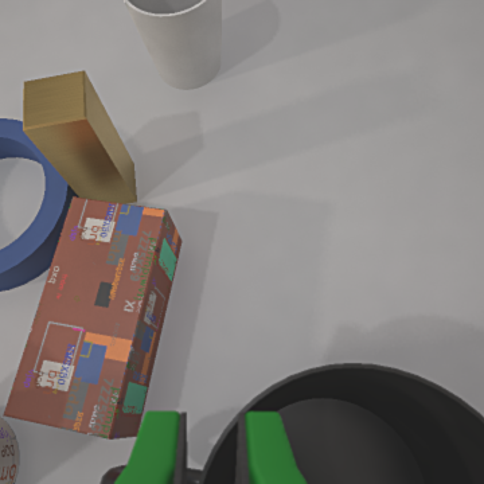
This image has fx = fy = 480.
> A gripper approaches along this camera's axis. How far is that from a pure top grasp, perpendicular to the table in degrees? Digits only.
21
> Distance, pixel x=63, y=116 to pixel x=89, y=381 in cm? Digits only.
11.5
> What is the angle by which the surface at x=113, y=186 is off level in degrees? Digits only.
90
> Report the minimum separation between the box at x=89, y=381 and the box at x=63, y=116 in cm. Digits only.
1.3
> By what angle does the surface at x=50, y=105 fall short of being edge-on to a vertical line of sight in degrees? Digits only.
90
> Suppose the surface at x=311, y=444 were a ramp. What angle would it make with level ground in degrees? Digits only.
0
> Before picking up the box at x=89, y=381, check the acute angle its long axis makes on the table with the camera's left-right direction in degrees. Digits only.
80
